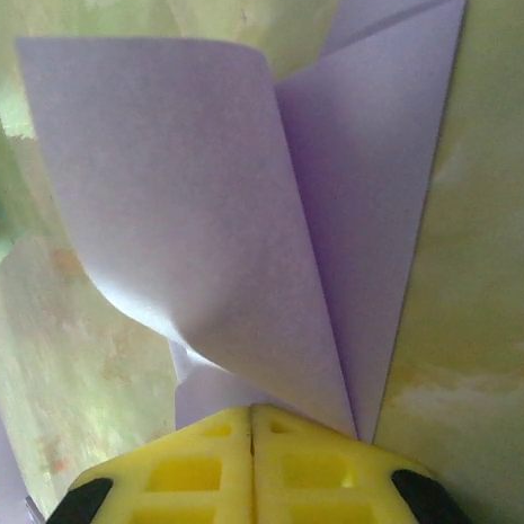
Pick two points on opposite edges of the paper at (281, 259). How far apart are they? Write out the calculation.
True span ≈ 5.9 cm
Edge pixels: (245, 47), (308, 416)
Apparent span = sqrt((308 - 245)^2 + (416 - 47)^2) = 374 px
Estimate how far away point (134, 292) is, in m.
0.069
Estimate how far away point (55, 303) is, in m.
0.204
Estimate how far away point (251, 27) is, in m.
0.067
